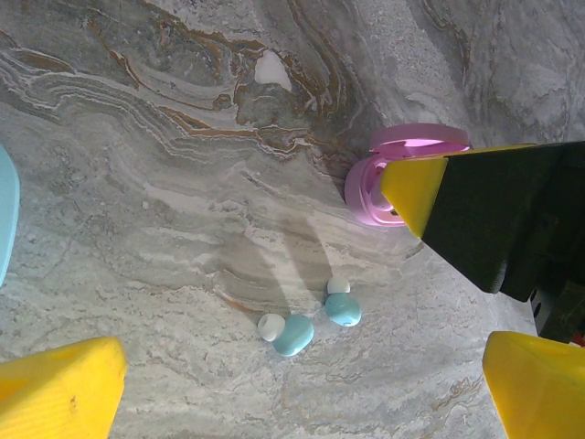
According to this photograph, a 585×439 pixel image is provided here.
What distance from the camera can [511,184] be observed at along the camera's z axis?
129 millimetres

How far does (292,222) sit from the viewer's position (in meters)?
0.181

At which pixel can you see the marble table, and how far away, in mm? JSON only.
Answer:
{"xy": [164, 137], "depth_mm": 143}

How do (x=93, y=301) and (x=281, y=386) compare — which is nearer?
(x=93, y=301)

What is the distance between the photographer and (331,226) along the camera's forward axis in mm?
197

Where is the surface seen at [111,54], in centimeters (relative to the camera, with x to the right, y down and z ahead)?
(-6.9, -6.1, 13.2)

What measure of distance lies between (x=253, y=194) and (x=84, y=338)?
0.088m

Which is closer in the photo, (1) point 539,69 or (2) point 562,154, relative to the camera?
(2) point 562,154

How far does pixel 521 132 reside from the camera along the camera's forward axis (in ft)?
1.174

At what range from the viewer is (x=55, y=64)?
12.1 cm

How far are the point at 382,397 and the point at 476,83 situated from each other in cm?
26.1

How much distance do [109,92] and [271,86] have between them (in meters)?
0.074

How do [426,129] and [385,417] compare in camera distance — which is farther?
[385,417]

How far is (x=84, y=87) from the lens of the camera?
126 mm

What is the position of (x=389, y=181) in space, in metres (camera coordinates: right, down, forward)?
(0.044, -0.018, 0.170)

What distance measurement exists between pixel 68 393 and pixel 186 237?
80 millimetres

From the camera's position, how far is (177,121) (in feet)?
0.481

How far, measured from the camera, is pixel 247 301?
0.540ft
